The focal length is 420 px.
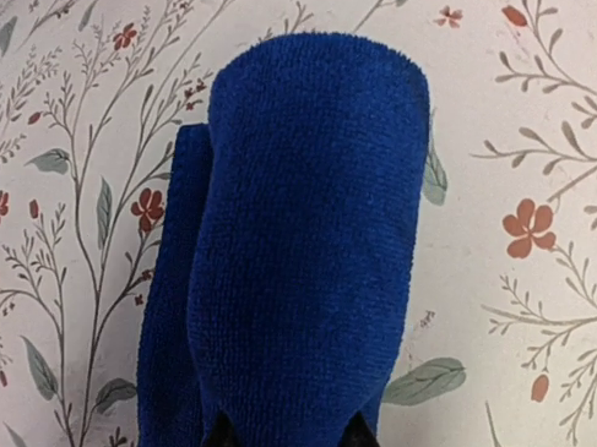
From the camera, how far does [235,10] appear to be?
15.7 centimetres

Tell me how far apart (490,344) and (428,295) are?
0.081ft

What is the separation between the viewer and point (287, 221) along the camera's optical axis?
0.076 m

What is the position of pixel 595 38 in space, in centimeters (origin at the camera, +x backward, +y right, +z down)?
(-11.8, 11.1, -6.8)

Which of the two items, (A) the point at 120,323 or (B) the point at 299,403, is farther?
(A) the point at 120,323

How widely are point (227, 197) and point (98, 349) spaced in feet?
0.342

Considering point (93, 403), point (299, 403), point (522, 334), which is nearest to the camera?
point (299, 403)

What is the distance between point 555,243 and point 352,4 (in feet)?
0.367

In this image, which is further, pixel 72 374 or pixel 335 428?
pixel 72 374

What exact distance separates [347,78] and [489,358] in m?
0.090

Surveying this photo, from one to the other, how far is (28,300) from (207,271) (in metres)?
0.130

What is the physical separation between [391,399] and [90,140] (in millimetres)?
155

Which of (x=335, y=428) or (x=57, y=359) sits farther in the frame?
(x=57, y=359)

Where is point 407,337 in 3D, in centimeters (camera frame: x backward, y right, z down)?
(-11.9, 3.3, 3.4)

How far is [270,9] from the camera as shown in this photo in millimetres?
153

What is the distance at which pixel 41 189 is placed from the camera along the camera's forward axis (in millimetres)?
166

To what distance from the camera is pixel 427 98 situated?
0.297 feet

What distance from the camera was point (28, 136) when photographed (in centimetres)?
17.5

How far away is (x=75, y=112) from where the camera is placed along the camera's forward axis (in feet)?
0.554

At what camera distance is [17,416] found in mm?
149

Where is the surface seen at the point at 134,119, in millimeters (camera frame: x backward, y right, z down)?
(-158, -67, -42)

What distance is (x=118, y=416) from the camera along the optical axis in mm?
137

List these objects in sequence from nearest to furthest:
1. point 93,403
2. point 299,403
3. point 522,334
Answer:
point 299,403
point 522,334
point 93,403
